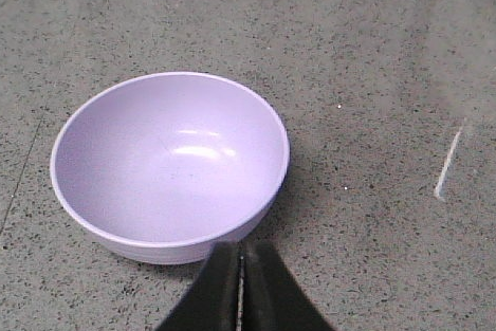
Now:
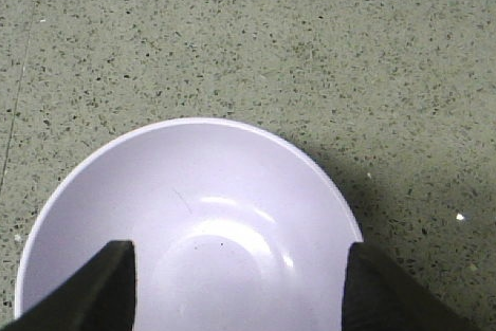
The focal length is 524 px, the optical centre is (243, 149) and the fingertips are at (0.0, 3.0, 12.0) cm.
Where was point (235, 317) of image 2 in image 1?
[191, 195]
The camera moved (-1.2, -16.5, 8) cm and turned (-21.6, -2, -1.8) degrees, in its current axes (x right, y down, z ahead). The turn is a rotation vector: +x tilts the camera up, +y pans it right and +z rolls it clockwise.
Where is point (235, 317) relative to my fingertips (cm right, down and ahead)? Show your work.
In image 1: (191, 195)
Lens distortion: small
Corrected for the turn = (191, 195) rotated by (21.6, 2, 1.8) degrees = (210, -8)
Shift in y = -8 − 317 = -325 px
Pixels from centre = -8 − 149 = -157 px
Depth = (focal length × move down − pixels from centre × move ahead) ÷ shift = (524 × (-16.5) − (-157) × 8) ÷ (-325) = (-8646 − (-1256)) ÷ (-325) = -7390 ÷ (-325) = 22.7 cm
Right of the camera = (x − centre x) × depth ÷ focal length = (235 − 243) × 22.7 ÷ 524 = -0.3 cm
Down from the camera = (y − centre y) × depth ÷ focal length = (317 − 149) × 22.7 ÷ 524 = 7.3 cm
Offset = (right, down, depth) − fingertips = (-0.3, 7.3, 22.7) − (0.0, 3.0, 12.0) = (-0.3, 4.3, 10.7) cm
Between the fingers? no
